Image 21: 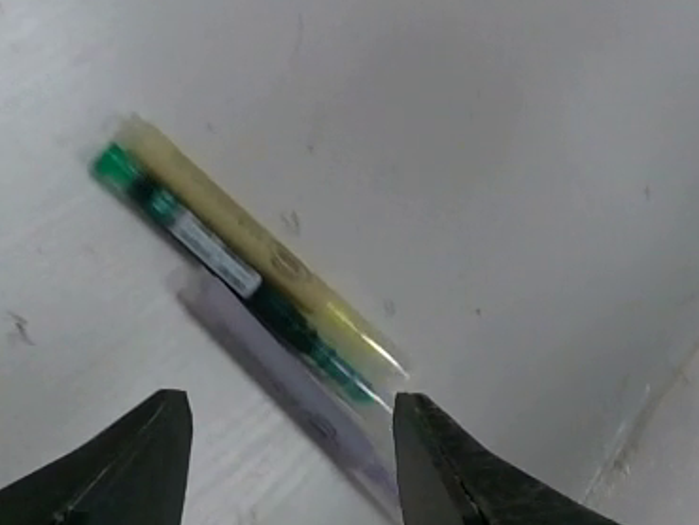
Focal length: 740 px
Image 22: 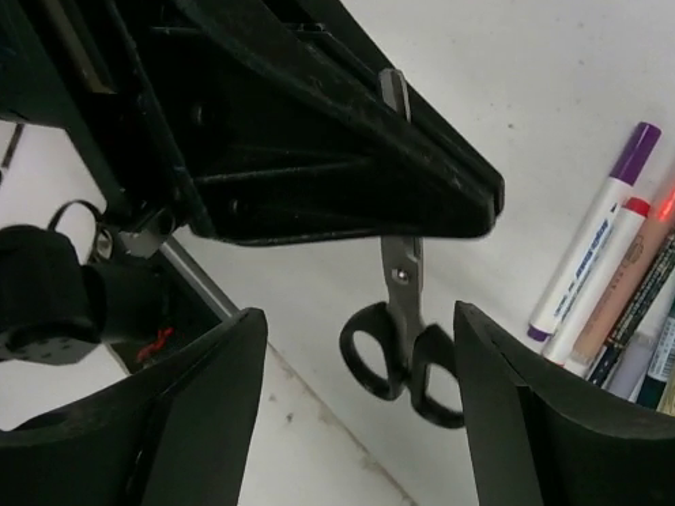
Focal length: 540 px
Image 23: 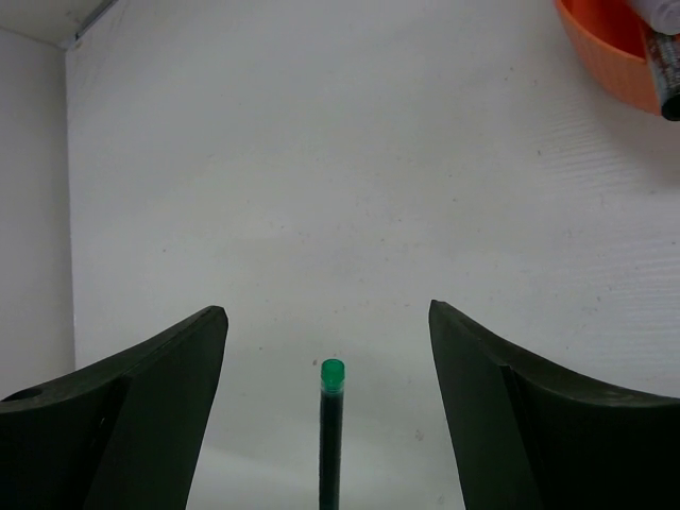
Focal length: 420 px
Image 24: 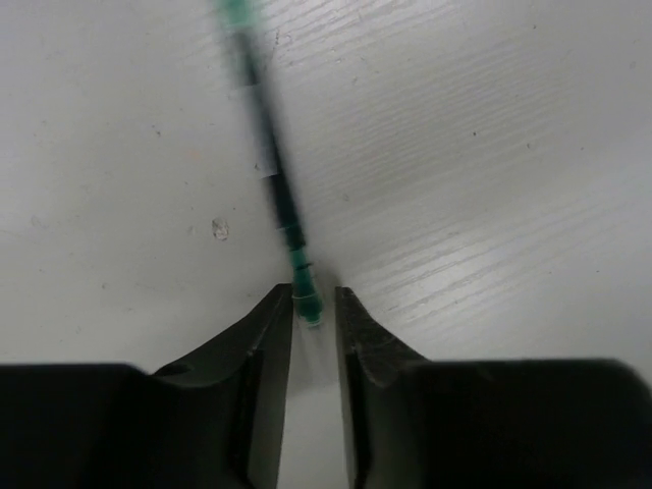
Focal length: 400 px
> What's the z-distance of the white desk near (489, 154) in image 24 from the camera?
14.5 cm
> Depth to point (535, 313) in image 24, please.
15.9 cm
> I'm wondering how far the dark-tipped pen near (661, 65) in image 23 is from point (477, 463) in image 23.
13.4 cm
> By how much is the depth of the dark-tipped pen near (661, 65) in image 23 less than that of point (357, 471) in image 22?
21.6 cm
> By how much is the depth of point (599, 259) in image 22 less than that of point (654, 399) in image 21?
6.2 cm
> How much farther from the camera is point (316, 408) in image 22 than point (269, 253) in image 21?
14.3 cm
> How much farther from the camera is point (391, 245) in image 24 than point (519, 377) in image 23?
6.9 cm
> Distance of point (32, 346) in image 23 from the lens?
68.0 cm
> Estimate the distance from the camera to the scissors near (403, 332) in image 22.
19.8 cm
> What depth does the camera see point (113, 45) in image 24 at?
13.2 cm
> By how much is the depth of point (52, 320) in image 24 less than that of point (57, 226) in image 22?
42.0 cm
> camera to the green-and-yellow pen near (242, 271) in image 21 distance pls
22.3 cm
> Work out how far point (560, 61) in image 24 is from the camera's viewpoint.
14.0 cm
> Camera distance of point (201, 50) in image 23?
47.3 cm
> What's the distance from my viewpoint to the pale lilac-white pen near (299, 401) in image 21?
22.9 cm
